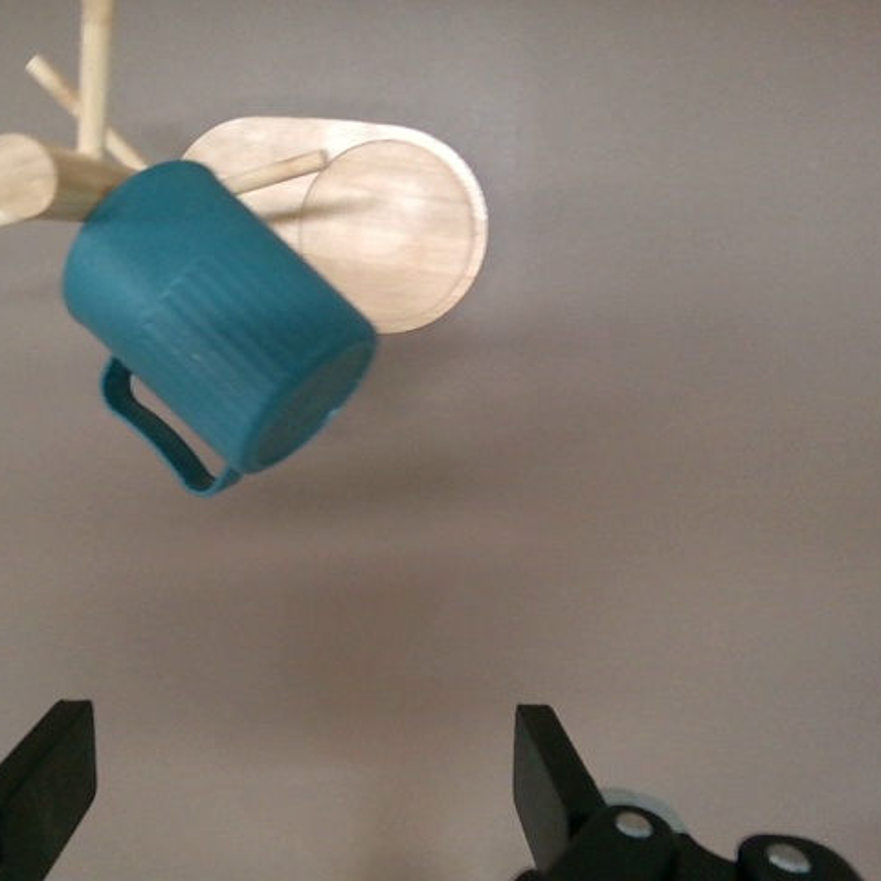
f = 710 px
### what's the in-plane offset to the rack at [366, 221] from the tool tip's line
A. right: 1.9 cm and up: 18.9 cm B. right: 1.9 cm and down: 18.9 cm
A.

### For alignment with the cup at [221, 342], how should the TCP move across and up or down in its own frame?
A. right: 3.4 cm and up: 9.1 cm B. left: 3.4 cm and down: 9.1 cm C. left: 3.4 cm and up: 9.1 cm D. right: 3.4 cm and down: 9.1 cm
C.

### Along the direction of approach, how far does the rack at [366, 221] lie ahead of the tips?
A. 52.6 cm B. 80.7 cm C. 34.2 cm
C.

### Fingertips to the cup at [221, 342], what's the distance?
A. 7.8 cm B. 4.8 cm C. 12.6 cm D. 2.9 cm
C.

